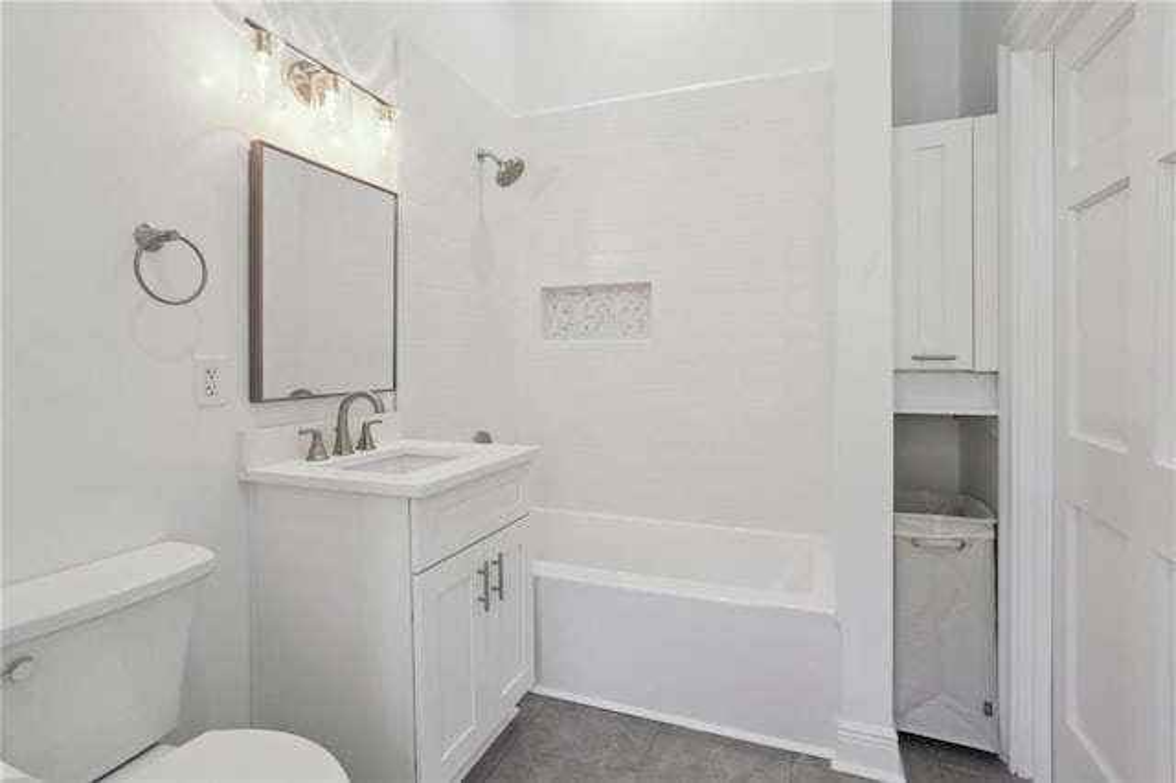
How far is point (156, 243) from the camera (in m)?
1.34
